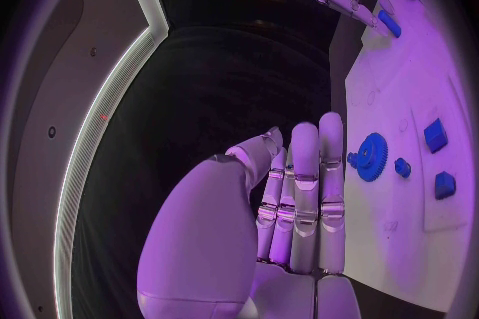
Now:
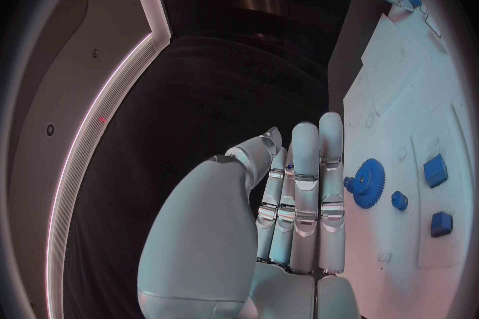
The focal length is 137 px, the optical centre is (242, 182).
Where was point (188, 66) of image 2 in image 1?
[187, 57]
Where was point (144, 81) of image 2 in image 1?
[144, 75]
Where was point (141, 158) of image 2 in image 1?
[144, 151]
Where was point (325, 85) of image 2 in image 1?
[326, 69]
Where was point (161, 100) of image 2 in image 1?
[162, 92]
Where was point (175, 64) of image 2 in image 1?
[174, 56]
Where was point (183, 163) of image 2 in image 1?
[187, 153]
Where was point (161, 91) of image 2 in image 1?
[161, 84]
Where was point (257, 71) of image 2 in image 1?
[257, 58]
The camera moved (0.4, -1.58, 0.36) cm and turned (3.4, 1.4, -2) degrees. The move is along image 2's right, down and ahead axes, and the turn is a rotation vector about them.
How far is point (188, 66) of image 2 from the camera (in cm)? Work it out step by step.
Match in image 1: (187, 57)
Lens distortion: too large to triangulate
Estimated depth ~ 89.3 cm
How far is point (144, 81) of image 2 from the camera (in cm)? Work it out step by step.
Match in image 1: (144, 75)
Lens distortion: too large to triangulate
Estimated depth ~ 90.4 cm
